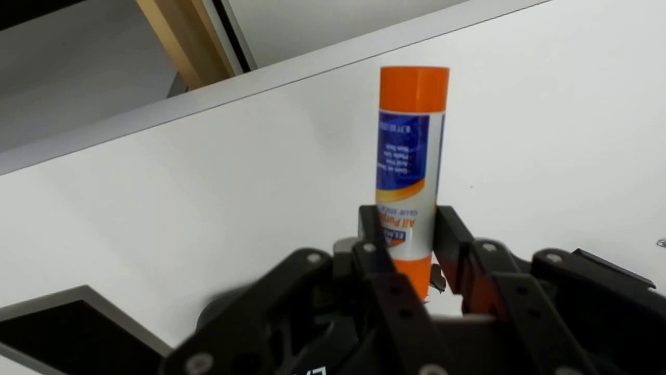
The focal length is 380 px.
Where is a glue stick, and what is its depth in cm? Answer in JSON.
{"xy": [402, 150], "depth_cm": 14.8}
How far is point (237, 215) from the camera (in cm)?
33.2
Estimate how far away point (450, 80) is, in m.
0.27
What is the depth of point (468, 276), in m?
0.13
